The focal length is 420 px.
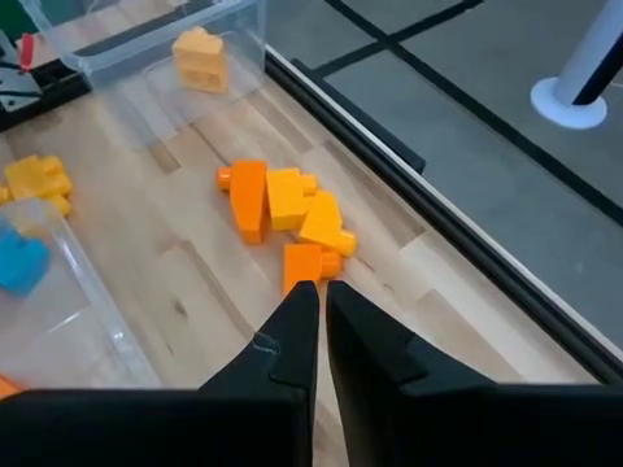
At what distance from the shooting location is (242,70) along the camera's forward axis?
546mm

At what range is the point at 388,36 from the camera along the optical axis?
6.678ft

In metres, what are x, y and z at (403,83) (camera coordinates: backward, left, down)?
(-1.857, -0.397, -0.655)

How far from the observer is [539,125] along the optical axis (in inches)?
68.60

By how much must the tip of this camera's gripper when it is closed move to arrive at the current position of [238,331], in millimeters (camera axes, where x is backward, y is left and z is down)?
(-305, 77, 79)

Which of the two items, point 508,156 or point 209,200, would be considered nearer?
point 209,200

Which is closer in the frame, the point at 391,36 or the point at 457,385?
the point at 457,385

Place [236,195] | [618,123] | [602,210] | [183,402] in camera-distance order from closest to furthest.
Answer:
[183,402]
[236,195]
[602,210]
[618,123]

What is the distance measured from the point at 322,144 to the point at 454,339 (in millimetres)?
280

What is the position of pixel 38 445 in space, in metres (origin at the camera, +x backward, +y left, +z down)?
(-0.033, 0.022, 0.017)

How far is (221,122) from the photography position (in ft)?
1.835

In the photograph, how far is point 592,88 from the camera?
1684mm

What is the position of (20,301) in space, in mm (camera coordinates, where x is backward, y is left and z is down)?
(-421, 304, 71)

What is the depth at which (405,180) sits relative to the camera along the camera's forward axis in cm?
50.1

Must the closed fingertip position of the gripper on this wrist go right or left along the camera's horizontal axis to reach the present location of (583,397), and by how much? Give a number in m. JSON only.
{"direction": "right", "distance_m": 0.017}

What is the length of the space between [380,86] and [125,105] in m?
1.557

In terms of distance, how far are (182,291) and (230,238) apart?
0.078m

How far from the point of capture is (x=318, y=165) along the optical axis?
526 millimetres

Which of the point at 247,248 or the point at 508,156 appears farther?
the point at 508,156

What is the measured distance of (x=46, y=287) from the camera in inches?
16.94

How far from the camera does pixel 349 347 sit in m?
0.081

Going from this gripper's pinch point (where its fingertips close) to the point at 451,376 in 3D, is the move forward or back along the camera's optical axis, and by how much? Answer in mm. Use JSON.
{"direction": "back", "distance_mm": 48}

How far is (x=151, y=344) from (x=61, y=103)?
387mm

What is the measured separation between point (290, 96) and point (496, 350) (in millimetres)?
408

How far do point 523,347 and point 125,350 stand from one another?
385 millimetres

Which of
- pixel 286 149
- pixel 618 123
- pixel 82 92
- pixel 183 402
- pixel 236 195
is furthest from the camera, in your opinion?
pixel 618 123

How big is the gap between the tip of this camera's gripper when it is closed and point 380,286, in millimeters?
343
